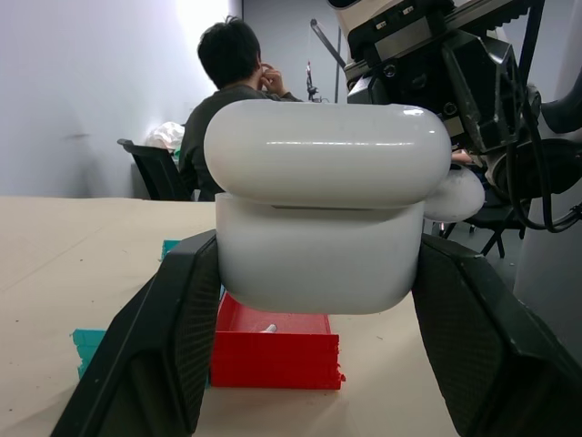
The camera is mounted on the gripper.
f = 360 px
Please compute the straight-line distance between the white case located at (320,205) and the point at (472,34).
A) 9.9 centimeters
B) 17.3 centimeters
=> A
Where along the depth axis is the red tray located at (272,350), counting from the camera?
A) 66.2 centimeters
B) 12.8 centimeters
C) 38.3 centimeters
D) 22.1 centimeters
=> D
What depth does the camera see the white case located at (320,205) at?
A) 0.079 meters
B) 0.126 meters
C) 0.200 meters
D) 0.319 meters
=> A
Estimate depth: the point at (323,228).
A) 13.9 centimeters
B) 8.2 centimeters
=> B
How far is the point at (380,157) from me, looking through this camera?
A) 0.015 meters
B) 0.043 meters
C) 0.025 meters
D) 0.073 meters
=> D
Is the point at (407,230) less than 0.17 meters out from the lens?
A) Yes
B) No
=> A
